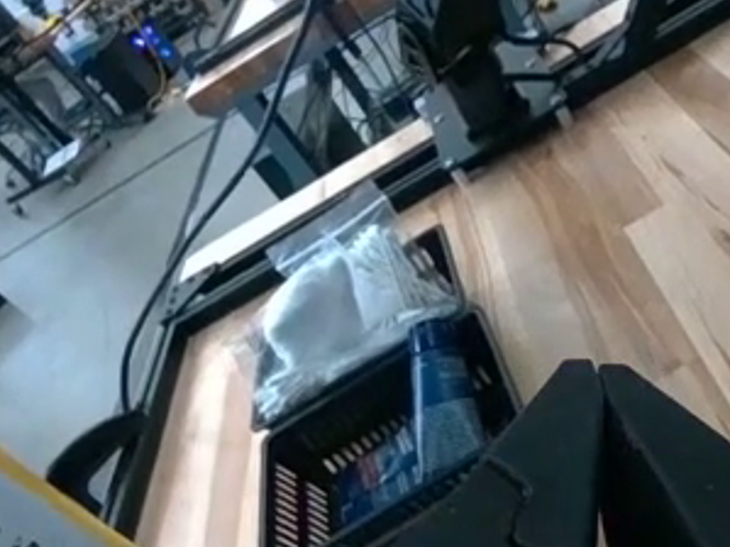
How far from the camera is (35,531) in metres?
0.35

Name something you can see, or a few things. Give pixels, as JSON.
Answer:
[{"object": "clear plastic sachet", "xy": [330, 294]}]

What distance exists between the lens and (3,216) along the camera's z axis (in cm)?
580.6

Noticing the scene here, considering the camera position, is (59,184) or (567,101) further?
(59,184)

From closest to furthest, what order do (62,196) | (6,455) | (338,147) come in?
(6,455)
(338,147)
(62,196)

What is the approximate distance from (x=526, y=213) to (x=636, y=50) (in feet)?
0.64

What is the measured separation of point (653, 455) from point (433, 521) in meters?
0.02

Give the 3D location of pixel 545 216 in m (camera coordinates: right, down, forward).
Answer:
(0.139, -0.044, 0.593)

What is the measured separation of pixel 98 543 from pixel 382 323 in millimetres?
195

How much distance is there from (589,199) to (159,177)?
4.39 m

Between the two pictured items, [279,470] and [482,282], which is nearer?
[279,470]

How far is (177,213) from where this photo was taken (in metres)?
4.09

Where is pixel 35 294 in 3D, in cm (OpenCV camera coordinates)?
(-162.7, 10.6, 439.3)

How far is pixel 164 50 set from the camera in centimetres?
554.1

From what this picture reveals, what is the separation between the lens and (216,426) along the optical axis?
651mm

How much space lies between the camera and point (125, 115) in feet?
18.66

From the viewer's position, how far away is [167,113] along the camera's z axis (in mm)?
5607

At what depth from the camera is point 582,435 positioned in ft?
0.25
